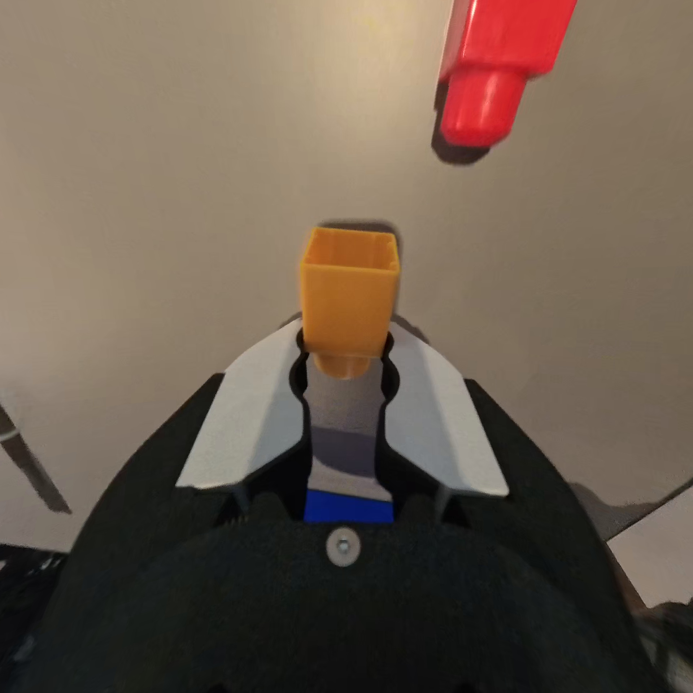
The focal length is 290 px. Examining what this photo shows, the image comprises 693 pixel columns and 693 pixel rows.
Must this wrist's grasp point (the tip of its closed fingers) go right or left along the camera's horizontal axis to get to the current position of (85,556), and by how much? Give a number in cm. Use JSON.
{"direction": "left", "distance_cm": 4.5}

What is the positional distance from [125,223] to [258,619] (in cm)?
19.0

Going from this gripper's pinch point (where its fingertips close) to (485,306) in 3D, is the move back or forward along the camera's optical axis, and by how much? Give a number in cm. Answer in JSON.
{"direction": "forward", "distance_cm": 2.9}

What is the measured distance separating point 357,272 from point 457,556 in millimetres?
74

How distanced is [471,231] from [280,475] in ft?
0.480

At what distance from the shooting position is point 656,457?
0.234 m

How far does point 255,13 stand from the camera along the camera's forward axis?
0.370 feet

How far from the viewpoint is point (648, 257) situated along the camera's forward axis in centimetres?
15.3

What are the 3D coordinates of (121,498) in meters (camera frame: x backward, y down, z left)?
(-0.059, 0.031, 0.046)

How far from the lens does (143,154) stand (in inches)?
5.51

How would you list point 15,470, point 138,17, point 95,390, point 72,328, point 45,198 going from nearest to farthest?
point 138,17 < point 45,198 < point 72,328 < point 95,390 < point 15,470

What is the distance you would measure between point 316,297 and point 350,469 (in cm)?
21.1

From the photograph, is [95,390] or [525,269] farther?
[95,390]

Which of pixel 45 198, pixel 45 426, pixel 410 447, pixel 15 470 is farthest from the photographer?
pixel 15 470

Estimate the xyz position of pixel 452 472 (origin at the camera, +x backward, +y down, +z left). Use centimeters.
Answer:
(-6.6, 2.8, -2.4)

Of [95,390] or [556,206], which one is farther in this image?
[95,390]

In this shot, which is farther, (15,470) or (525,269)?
(15,470)

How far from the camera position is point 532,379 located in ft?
0.654

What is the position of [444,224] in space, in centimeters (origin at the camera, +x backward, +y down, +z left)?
(-15.0, -6.3, -5.0)

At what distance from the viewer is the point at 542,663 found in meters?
0.038

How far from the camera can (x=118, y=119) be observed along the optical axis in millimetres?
133

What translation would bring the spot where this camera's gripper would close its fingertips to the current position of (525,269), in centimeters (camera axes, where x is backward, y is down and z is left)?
(-1.6, -3.2, -9.9)

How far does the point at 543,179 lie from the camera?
0.137 meters

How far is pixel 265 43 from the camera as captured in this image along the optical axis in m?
0.117

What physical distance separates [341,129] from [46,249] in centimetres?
18.0

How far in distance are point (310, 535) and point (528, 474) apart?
0.164 ft

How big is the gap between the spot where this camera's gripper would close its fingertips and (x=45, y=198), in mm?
172
